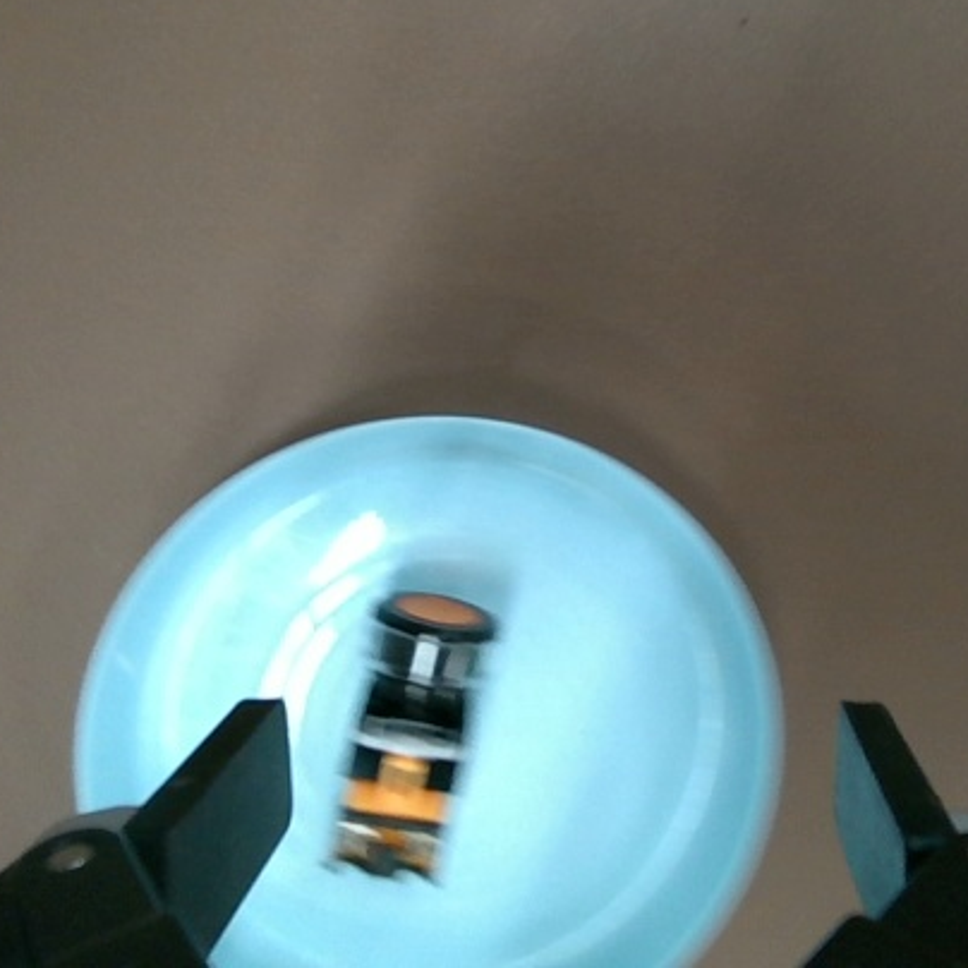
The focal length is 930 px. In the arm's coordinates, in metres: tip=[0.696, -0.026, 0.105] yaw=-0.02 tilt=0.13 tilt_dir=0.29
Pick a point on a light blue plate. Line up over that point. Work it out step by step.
Light blue plate: pixel (624, 763)
Spot straight below the gripper: (542, 607)
Gap right in the picture ≈ 0.022 m
Gap up in the picture ≈ -0.048 m
Picture right, in the arm's axes = (cos(yaw), sin(yaw)) = (cos(-0.02), sin(-0.02)) = (1.000, -0.020)
Picture up, in the arm's axes = (-sin(yaw), cos(yaw)) = (0.020, 1.000)
Move = gap right × picture right + gap up × picture up = 0.022 × (1.000, -0.020) + (-0.048) × (0.020, 1.000) = (0.021, -0.048) m
New position = tip + move = (0.696, -0.026) + (0.021, -0.048) = (0.717, -0.074) m
Distance to move = √(0.021² + (-0.048)²) = 0.052 m
Lined up before moving (within 0.02 m)? 0.052 ≥ 0.02, so no
